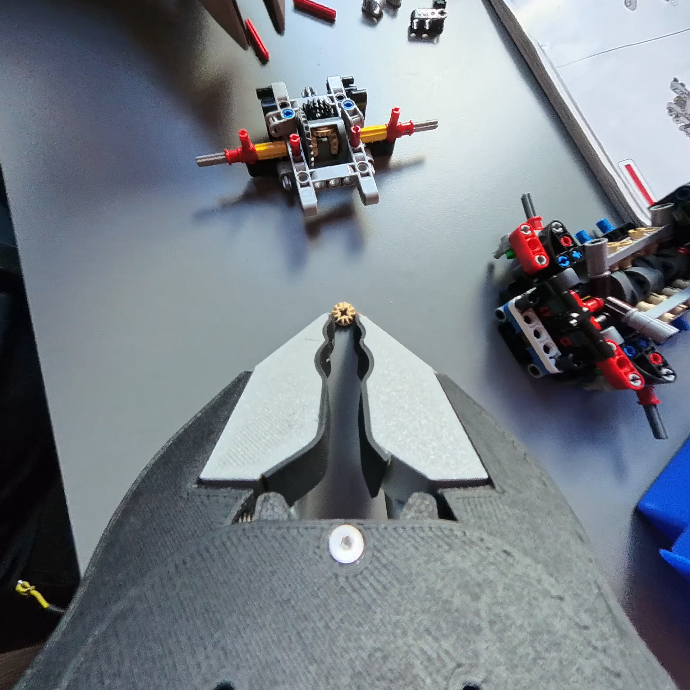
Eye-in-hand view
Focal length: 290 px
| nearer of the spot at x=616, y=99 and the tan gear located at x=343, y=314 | The tan gear located at x=343, y=314 |
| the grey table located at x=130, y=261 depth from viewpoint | 6.3 inches |
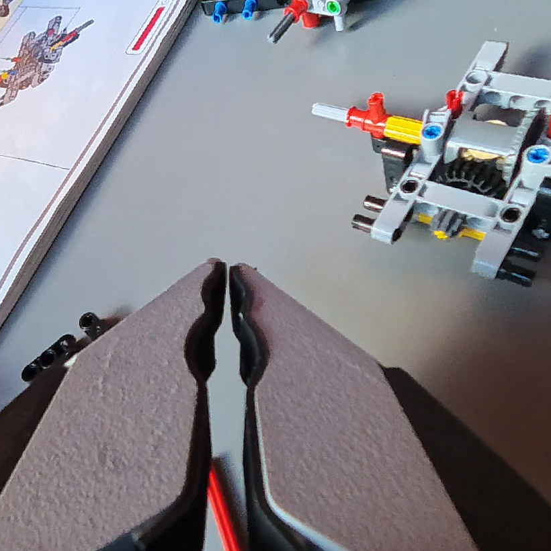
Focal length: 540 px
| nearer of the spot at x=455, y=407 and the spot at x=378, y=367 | The spot at x=378, y=367 |
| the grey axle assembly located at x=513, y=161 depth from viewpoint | 6.8 inches |
